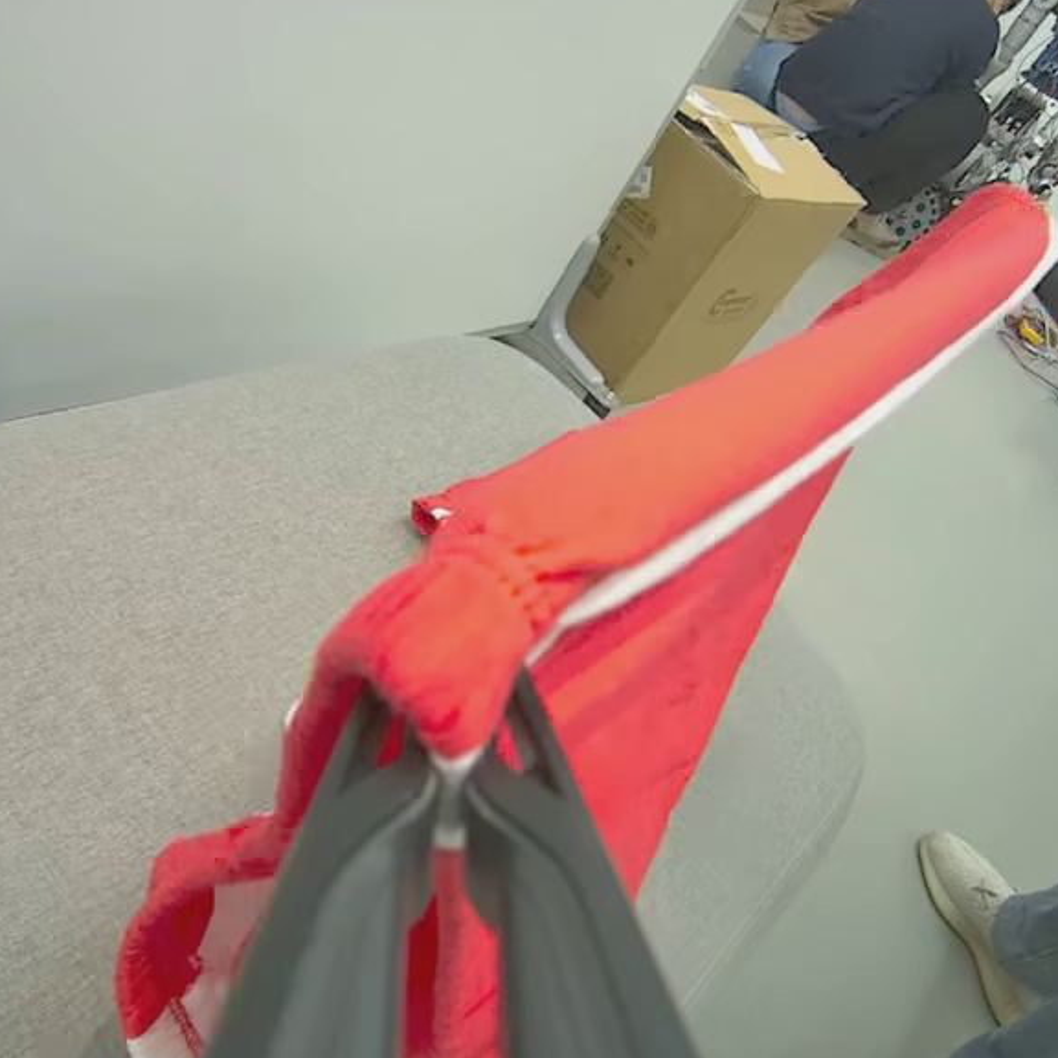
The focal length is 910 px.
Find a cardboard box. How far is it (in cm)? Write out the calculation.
Position in the image: (708, 252)
Endpoints: (600, 373), (789, 129)
Size in the image = sqrt((789 - 600)**2 + (373 - 129)**2) = 309 px
Real size ~ 42.7 cm
Depth = focal length * real size / size in the image = 910 * 42.7 / 309 = 125.8 cm
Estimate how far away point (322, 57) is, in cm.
76.0
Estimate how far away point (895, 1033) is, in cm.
93.6
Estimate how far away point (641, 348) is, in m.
1.32
